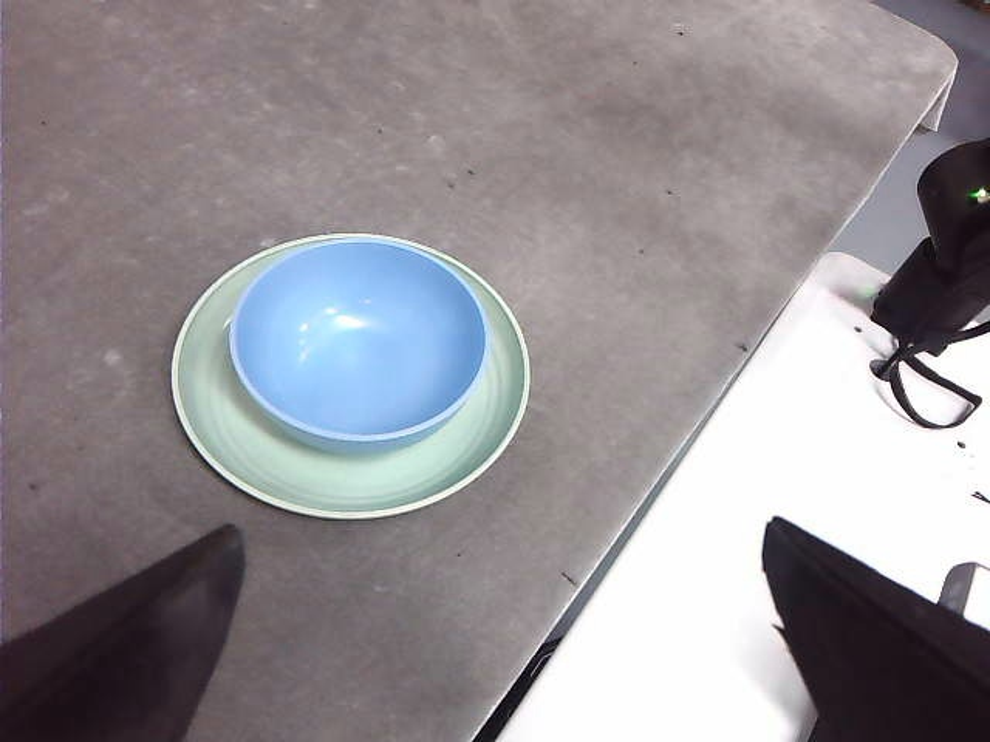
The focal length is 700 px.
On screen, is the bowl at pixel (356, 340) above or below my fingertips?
Above

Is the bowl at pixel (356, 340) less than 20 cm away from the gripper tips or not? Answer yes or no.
No

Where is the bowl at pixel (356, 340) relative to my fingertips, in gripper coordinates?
Left 9.5 cm; down 6.4 cm; forward 31.2 cm

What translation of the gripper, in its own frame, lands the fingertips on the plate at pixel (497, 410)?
Left 0.7 cm; down 9.9 cm; forward 28.2 cm

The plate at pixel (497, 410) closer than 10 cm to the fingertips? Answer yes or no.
No

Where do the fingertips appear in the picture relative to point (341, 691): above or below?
Above

